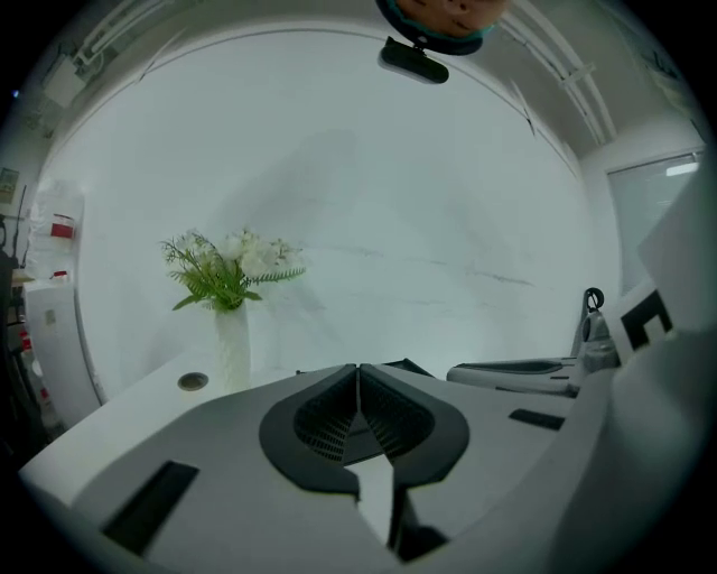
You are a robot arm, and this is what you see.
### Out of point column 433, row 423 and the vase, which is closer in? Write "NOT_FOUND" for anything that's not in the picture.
point column 433, row 423

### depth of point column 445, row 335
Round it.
approximately 0.42 metres

